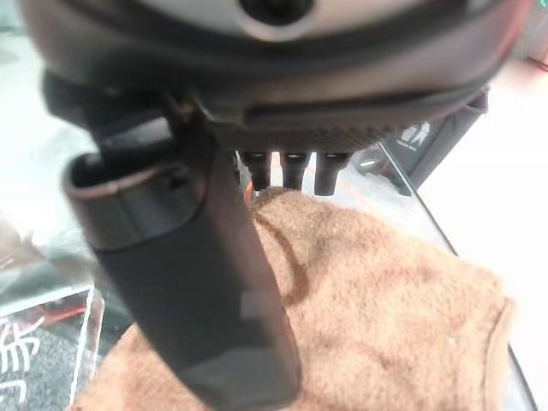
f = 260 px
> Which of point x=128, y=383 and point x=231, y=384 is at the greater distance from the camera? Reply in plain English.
Ranking point x=128, y=383 and point x=231, y=384 by depth, the farther comes out as point x=128, y=383.
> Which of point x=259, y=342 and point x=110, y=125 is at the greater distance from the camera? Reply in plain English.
Ranking point x=259, y=342 and point x=110, y=125 by depth, the farther comes out as point x=259, y=342.
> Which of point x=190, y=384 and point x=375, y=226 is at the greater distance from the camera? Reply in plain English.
Ranking point x=190, y=384 and point x=375, y=226 by depth, the farther comes out as point x=375, y=226.
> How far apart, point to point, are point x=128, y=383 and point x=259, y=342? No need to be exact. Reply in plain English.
The segment joining point x=128, y=383 and point x=259, y=342 has a length of 7 cm.
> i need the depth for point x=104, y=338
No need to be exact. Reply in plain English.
The estimated depth of point x=104, y=338 from the camera is 15 cm.
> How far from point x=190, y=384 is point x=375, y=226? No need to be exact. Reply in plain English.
The vector from point x=375, y=226 to point x=190, y=384 has a length of 14 cm.
